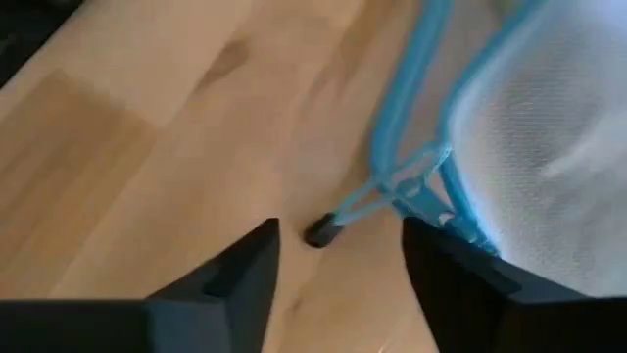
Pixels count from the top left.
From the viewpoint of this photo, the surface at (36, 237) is 11.0 cm away.
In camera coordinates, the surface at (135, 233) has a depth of 12.1 cm.
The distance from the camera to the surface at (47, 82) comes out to 11.7 cm.
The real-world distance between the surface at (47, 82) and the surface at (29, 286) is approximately 7.3 cm.
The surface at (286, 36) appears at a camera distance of 15.3 cm.
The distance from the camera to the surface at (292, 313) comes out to 13.8 cm.
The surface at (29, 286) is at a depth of 10.8 cm.
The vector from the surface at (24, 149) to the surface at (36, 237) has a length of 3.2 cm.
